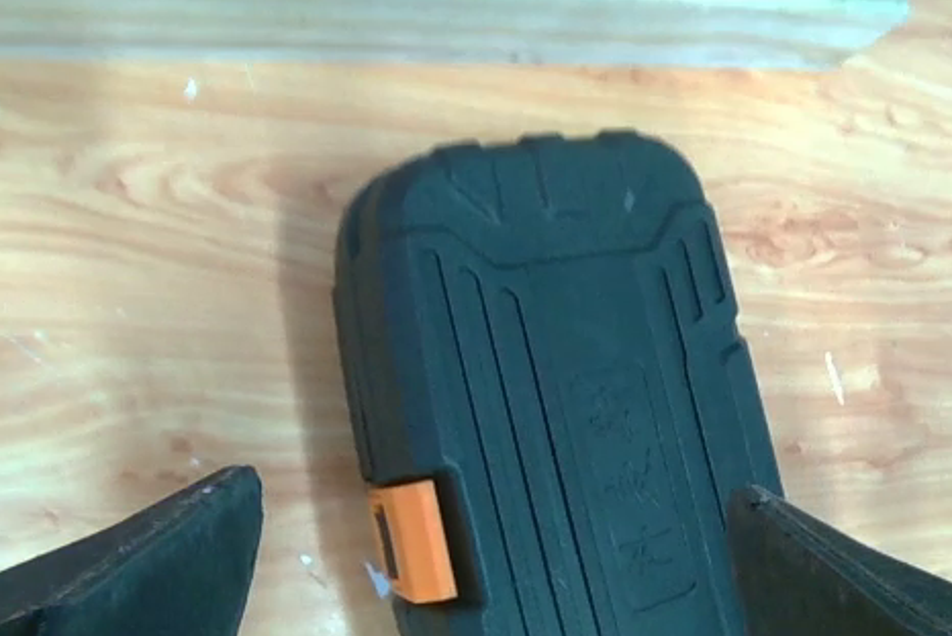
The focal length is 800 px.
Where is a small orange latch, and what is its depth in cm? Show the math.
Pixel: (407, 512)
Endpoints: (400, 485), (424, 601)
Size in the image = sqrt((424 - 400)**2 + (601 - 485)**2) = 118 px
Actual size ~ 3.6 cm
Depth = focal length * actual size / size in the image = 800 * 3.6 / 118 = 24.4 cm
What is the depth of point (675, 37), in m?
0.36
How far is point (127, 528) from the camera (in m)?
0.11
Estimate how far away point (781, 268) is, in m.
0.40
